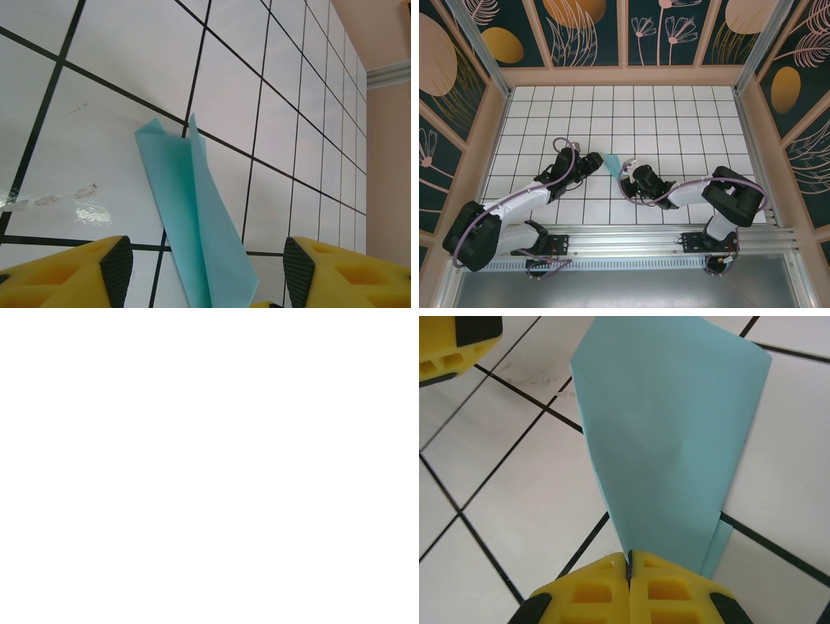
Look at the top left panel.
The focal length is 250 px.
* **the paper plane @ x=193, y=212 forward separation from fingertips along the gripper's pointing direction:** 3.9 in
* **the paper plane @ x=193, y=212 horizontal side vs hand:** Left
